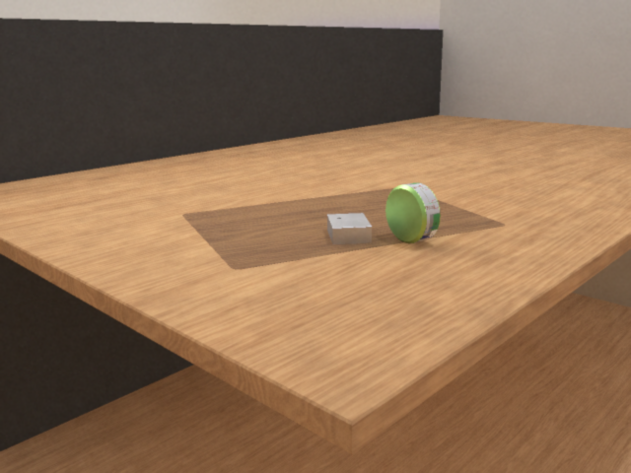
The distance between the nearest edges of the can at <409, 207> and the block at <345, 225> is 2.7 centimetres.
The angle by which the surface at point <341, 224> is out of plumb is 88 degrees.
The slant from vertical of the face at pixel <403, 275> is 90 degrees.
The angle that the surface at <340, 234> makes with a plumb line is 0 degrees.
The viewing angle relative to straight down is 73 degrees.
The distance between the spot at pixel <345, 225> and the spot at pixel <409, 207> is 9.7 centimetres.
